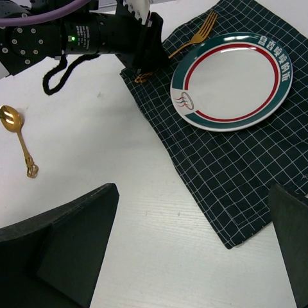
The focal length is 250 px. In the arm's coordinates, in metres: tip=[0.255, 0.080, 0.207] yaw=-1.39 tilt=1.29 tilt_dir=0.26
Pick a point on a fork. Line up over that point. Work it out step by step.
Fork: at (195, 37)
Going straight down, the gripper lands at: (237, 232)
Offset right in the image ≈ -0.055 m
Offset up in the image ≈ 0.369 m
Image right, in the arm's axes = (cos(yaw), sin(yaw)) = (cos(-1.39), sin(-1.39)) = (0.180, -0.984)
Image up, in the arm's axes = (-sin(yaw), cos(yaw)) = (0.984, 0.180)
Move = offset right × image right + offset up × image up = -0.055 × (0.180, -0.984) + 0.369 × (0.984, 0.180) = (0.353, 0.121) m
New position = tip + move = (0.255, 0.080) + (0.353, 0.121) = (0.608, 0.201) m
Length of the move = √(0.353² + 0.121²) = 0.373 m
Lined up before the move (within 0.02 m)? 0.373 ≥ 0.02, so no
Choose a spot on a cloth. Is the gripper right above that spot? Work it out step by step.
Cloth: at (245, 167)
Going straight down, the gripper lands at: (237, 232)
Offset right in the image ≈ 0.018 m
Offset up in the image ≈ 0.090 m
Image right, in the arm's axes = (cos(yaw), sin(yaw)) = (cos(-1.39), sin(-1.39)) = (0.180, -0.984)
Image up, in the arm's axes = (-sin(yaw), cos(yaw)) = (0.984, 0.180)
Move = offset right × image right + offset up × image up = 0.018 × (0.180, -0.984) + 0.090 × (0.984, 0.180) = (0.092, -0.002) m
New position = tip + move = (0.255, 0.080) + (0.092, -0.002) = (0.347, 0.078) m
Length of the move = √(0.092² + (-0.002)²) = 0.092 m
Lined up (within 0.02 m)? 0.092 ≥ 0.02, so no
